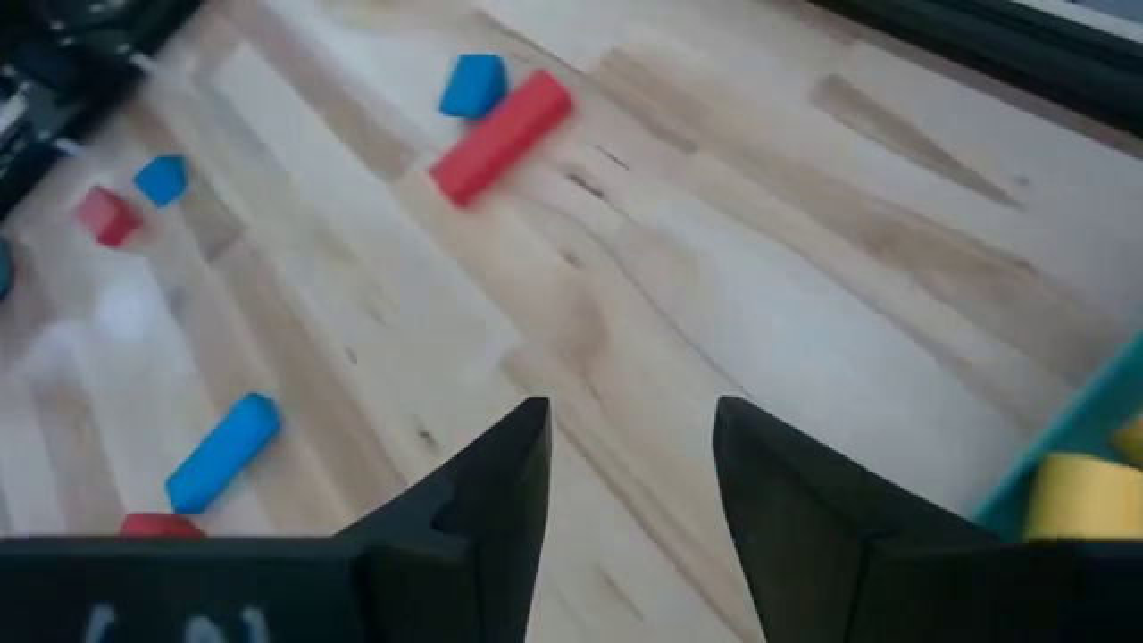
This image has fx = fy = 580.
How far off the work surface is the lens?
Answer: Around 0.251m
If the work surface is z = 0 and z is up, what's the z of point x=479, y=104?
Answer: Around 0.018m
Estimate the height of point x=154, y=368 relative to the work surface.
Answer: Around 0.000m
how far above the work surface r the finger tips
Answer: Around 0.145m
